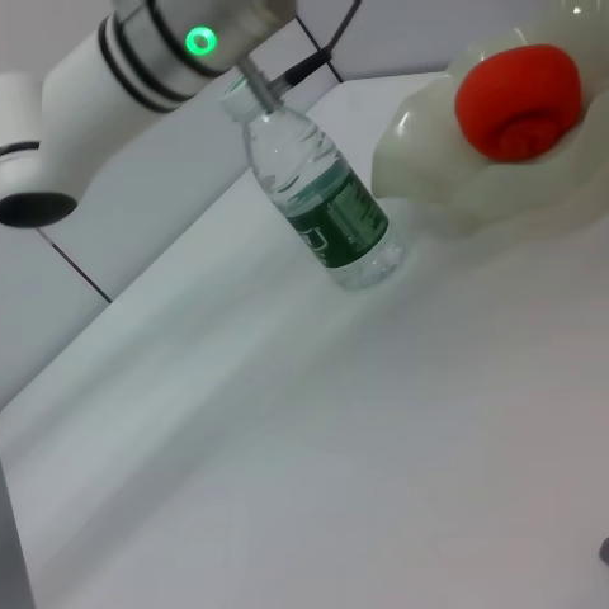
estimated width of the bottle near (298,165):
5.8 cm
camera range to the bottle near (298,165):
53.6 cm
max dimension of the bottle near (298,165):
18.1 cm
